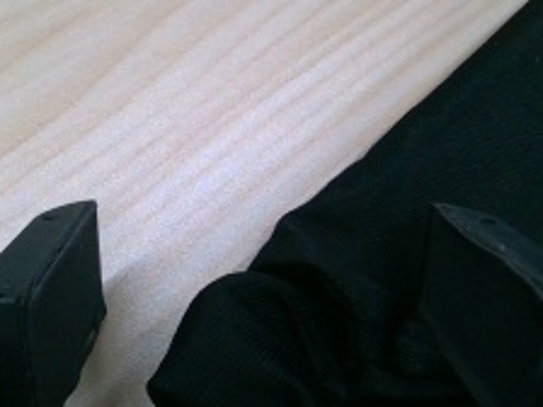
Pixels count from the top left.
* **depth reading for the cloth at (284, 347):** 3.5 inches
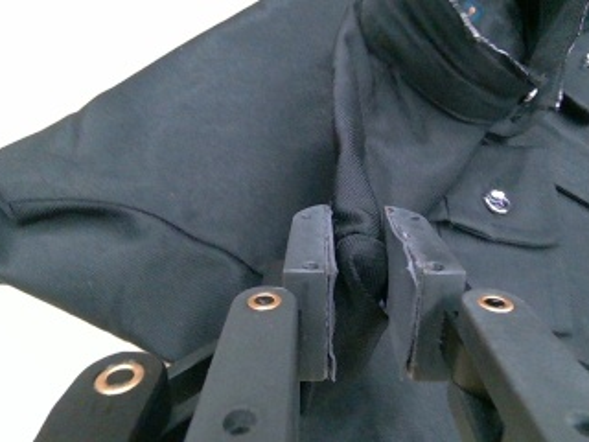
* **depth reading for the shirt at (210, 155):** 6.4 inches
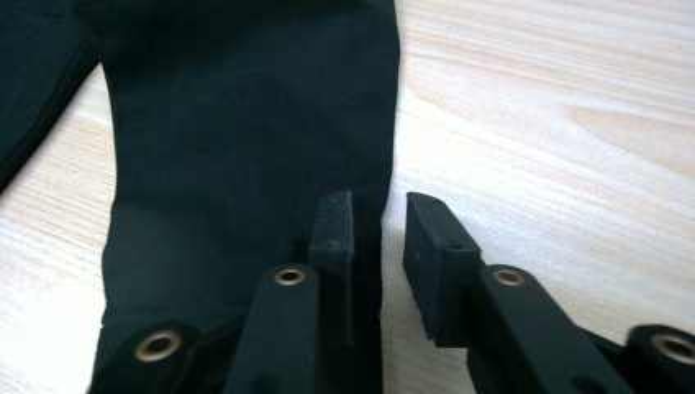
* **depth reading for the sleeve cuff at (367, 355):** 3.6 inches
